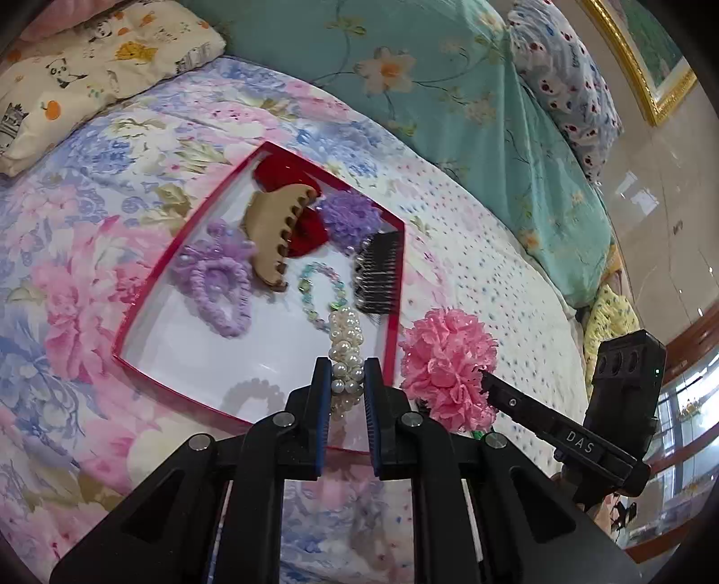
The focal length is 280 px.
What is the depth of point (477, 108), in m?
0.401
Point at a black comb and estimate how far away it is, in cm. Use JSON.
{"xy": [378, 274], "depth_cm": 29.4}
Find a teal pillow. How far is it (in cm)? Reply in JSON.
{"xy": [427, 86], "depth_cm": 38.2}
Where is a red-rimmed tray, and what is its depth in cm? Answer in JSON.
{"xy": [144, 297], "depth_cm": 15.9}
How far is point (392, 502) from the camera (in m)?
0.203
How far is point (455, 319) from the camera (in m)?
0.169
